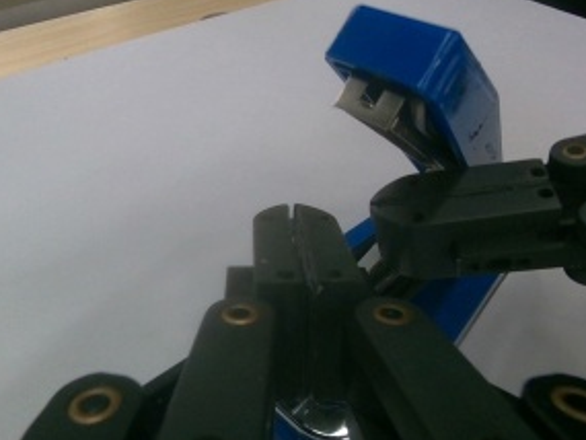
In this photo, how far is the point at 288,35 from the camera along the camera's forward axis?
316 millimetres

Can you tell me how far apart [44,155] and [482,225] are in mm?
184

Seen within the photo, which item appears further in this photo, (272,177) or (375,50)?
(272,177)

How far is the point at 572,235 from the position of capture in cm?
10.1

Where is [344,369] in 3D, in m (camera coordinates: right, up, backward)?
(0.007, -0.021, -0.064)

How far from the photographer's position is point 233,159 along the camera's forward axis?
0.21 metres

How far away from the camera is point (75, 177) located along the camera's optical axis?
0.19 m

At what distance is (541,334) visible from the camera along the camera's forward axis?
17.4 centimetres

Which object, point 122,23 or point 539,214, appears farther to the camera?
point 122,23

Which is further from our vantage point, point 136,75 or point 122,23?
point 122,23

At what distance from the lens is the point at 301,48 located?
0.31m

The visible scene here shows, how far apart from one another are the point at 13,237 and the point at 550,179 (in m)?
0.18

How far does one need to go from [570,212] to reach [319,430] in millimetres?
76

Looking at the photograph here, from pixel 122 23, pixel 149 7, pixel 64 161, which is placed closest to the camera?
pixel 64 161

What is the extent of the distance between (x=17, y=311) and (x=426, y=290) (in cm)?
13.9

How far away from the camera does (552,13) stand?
41.8 centimetres

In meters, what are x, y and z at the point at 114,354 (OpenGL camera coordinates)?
(-0.058, -0.043, -0.139)

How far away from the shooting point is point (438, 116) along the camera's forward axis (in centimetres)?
10.0

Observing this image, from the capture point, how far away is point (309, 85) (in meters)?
0.27

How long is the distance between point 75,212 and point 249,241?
0.239ft

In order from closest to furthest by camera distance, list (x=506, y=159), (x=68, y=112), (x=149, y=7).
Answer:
(x=68, y=112)
(x=506, y=159)
(x=149, y=7)

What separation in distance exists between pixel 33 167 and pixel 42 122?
0.114ft

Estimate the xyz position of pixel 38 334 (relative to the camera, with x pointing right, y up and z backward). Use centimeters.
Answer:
(-8.4, -3.7, -13.8)
